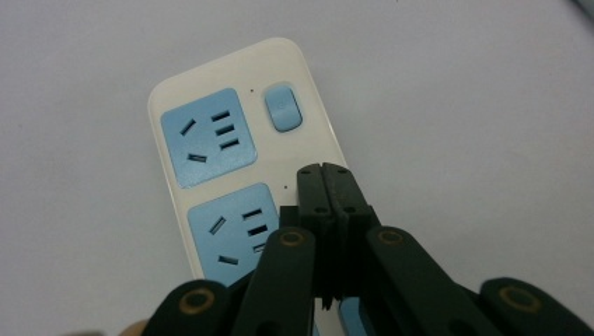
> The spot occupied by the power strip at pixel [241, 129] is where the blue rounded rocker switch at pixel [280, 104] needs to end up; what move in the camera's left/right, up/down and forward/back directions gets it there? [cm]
1.6 to the left; 1.0 down; 0.2 forward
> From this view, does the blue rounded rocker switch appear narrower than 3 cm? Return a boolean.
true
